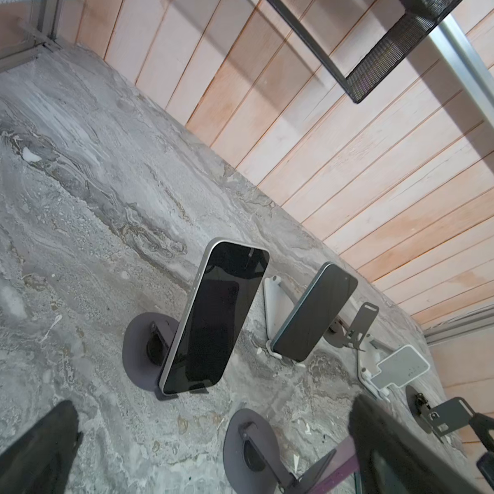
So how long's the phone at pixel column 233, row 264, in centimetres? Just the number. 14.5
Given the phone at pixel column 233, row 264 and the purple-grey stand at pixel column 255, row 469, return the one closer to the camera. phone
